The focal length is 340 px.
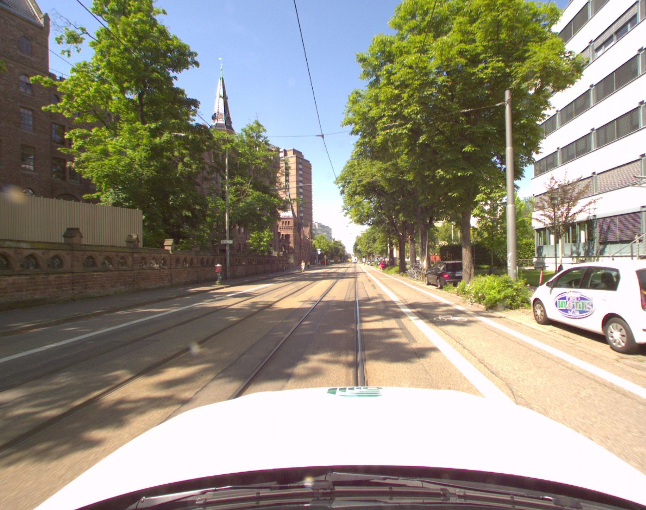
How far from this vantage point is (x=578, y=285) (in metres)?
6.22

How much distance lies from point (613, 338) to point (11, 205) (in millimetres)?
21491

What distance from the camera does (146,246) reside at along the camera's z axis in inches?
886

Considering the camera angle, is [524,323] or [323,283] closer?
[524,323]

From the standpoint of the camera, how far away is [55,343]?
24.0 feet

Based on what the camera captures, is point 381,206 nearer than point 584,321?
No

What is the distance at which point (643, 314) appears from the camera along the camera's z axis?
4.84 meters

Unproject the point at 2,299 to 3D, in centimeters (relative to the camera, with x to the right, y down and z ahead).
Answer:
(-994, 139, 1155)

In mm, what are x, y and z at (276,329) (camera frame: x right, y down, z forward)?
(-996, 1628, 7602)

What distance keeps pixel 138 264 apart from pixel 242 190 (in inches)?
1019

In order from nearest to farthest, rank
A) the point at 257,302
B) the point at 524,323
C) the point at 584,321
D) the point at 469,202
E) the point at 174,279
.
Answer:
the point at 584,321 → the point at 524,323 → the point at 257,302 → the point at 469,202 → the point at 174,279

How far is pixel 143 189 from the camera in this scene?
21.8 metres

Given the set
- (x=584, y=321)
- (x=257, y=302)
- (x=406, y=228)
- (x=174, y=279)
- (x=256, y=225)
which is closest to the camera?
(x=584, y=321)

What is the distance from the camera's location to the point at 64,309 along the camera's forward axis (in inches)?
477

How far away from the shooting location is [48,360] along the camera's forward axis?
5.84 meters

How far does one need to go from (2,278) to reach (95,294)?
12.6 feet

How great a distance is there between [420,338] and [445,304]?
4.88 metres

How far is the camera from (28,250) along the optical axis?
12.4 meters

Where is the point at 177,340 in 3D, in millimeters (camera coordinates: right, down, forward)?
(-2837, 1662, 6995)

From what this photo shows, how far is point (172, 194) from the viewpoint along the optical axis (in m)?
22.5

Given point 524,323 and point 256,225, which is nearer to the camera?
point 524,323

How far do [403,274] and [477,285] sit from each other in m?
18.6

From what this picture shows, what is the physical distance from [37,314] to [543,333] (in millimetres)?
13995
